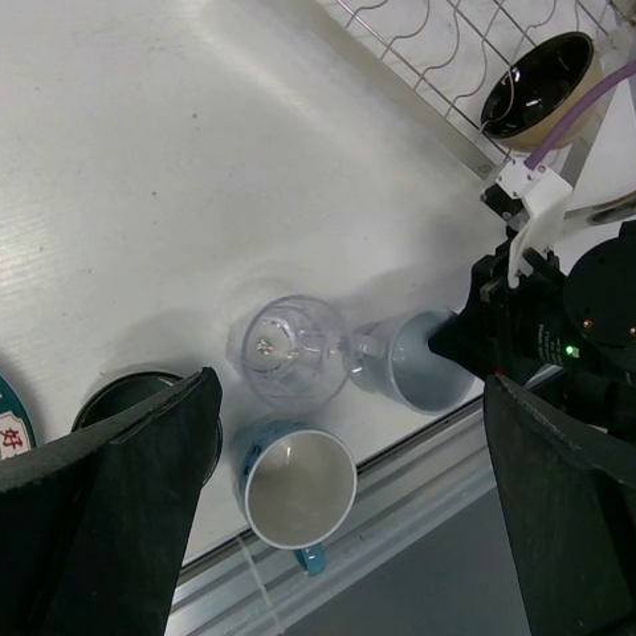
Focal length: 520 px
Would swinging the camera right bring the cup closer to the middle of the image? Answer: yes
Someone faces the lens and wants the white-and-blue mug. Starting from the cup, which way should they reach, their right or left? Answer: right
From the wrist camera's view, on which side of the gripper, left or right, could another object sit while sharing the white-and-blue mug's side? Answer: left
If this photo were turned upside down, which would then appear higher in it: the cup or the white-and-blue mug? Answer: the white-and-blue mug
